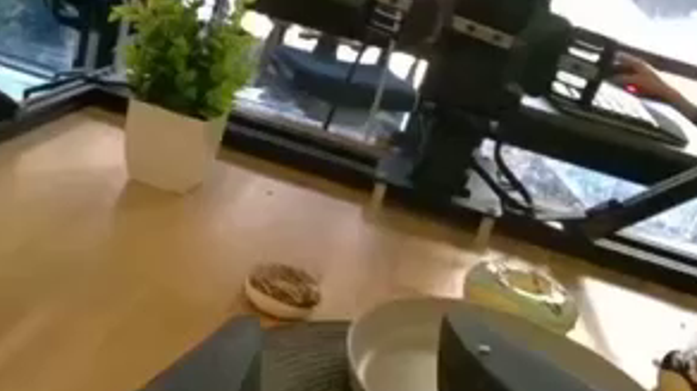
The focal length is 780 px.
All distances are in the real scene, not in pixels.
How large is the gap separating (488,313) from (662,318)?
0.247 metres

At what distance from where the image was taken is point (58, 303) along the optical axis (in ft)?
1.428

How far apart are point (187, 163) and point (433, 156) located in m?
0.256

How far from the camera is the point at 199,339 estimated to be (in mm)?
444

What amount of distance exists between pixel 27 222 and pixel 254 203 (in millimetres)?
211

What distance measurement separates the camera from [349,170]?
0.800m

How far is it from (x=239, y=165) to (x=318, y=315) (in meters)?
0.284

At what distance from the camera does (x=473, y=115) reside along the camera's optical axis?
2.430 feet

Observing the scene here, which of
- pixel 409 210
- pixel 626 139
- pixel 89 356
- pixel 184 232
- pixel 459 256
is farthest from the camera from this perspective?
pixel 626 139

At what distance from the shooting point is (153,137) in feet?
2.044

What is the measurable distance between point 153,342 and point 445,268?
0.305 metres

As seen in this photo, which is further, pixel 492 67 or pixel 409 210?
pixel 409 210

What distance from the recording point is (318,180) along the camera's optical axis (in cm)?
79.2

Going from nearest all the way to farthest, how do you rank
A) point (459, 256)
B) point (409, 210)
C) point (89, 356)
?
point (89, 356), point (459, 256), point (409, 210)

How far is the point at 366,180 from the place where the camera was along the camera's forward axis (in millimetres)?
798

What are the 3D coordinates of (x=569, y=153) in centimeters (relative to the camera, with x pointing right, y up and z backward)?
(31.7, 6.0, -115.3)

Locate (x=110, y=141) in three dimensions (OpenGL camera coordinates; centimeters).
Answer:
(-22.5, 5.1, -71.5)

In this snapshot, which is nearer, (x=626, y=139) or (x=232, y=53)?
(x=232, y=53)

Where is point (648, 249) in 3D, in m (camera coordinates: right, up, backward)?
(0.309, -0.056, -0.828)

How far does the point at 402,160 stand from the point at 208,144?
0.813 feet

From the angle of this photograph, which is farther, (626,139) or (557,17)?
(626,139)

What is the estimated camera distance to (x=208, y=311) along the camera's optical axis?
478 millimetres

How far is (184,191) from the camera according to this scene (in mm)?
650
